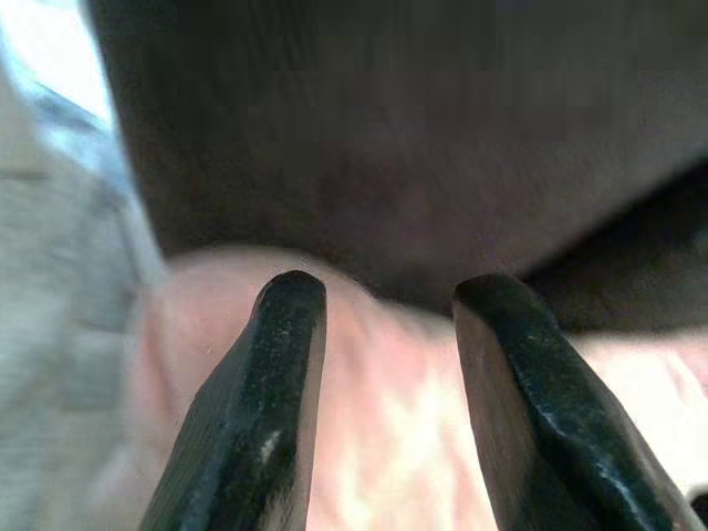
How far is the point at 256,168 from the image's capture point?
15.0 cm

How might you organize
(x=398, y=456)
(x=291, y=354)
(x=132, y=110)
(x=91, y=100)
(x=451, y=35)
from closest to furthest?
(x=291, y=354)
(x=451, y=35)
(x=132, y=110)
(x=398, y=456)
(x=91, y=100)

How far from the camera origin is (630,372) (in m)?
0.24

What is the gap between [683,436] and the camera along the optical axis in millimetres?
222

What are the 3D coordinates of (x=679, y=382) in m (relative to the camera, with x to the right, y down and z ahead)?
(0.173, 0.065, 0.237)

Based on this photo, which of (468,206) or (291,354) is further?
(468,206)

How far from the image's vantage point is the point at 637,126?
0.483 feet

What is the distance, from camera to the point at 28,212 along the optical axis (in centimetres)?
44.3

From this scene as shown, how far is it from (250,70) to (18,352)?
1.321 feet

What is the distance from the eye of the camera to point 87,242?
1.499 ft

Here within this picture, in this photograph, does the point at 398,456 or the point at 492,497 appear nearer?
the point at 492,497

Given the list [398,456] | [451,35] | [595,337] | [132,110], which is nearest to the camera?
[451,35]

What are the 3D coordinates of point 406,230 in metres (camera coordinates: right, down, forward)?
(0.021, -0.013, 0.192)

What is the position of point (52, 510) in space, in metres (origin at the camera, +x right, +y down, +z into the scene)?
(-0.238, 0.195, 0.347)

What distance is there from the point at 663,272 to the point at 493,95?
151 mm

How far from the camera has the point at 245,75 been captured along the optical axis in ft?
0.38

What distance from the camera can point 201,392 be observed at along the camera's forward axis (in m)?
0.07

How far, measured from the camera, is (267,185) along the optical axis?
158 mm

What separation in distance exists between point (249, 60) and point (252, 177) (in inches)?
1.92

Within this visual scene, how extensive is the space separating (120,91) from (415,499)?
17.0 cm

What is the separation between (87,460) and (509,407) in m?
0.42

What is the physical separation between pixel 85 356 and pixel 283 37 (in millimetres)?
402

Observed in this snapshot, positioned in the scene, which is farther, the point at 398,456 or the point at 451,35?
the point at 398,456
